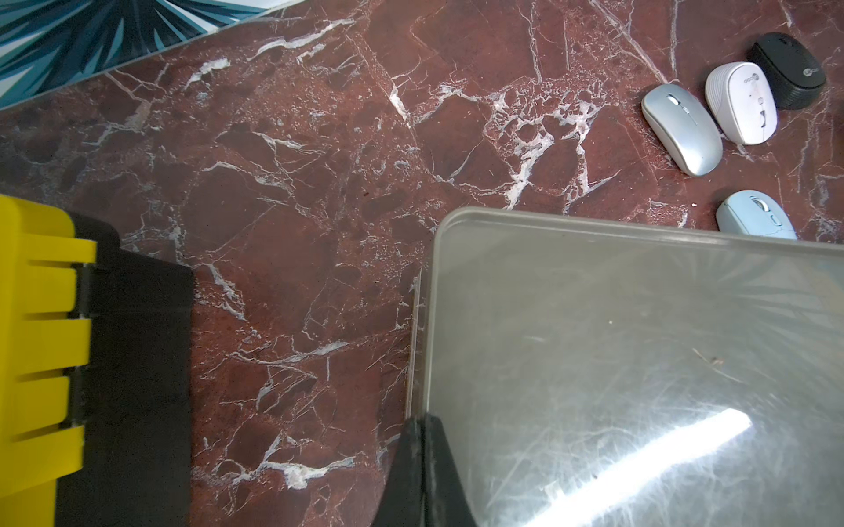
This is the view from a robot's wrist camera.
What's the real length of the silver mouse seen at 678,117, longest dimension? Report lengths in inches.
4.4 inches
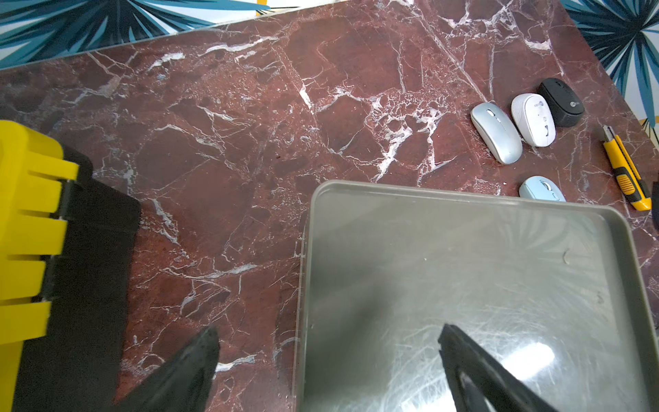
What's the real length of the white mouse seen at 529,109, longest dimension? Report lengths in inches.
3.8 inches
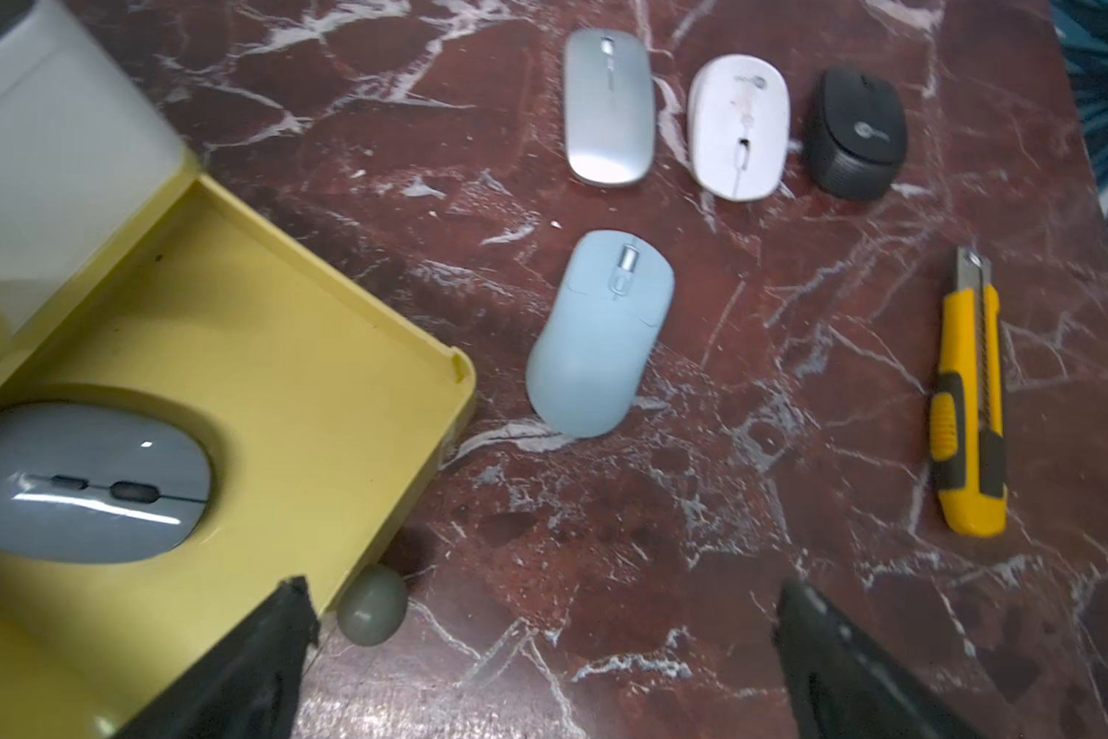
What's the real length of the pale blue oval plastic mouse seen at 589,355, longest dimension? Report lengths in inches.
4.3 inches
